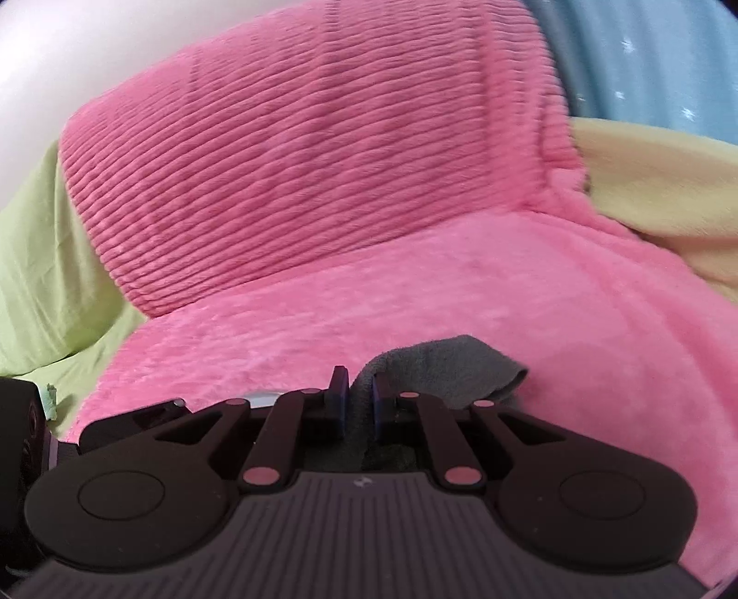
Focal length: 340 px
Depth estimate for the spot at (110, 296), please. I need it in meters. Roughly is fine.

0.57 m.

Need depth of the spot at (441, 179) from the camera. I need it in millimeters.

474 mm.

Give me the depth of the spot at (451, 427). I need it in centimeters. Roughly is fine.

8 cm.

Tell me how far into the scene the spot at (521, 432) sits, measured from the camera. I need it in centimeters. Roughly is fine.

8 cm.

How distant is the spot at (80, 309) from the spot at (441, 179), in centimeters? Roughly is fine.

76 cm.

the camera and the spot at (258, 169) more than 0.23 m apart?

Yes.

